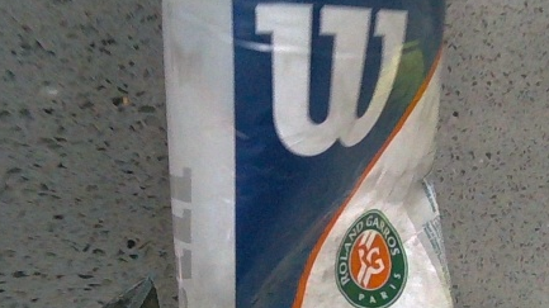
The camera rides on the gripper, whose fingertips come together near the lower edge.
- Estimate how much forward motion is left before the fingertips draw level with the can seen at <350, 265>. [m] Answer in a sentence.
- The forward distance from the fingertips along the gripper's pointing direction to the can seen at <350, 265> is 0.028 metres.
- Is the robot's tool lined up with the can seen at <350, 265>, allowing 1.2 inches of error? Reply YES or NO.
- YES
